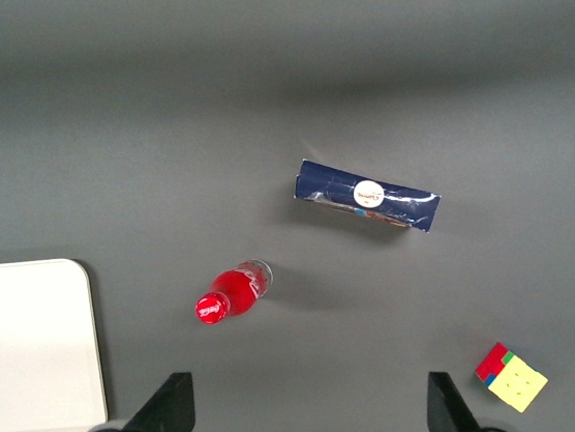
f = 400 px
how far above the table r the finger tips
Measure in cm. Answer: 40.9 cm.
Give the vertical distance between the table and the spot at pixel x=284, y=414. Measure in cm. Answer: 0.0 cm.
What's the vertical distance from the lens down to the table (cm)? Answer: 55.9 cm.
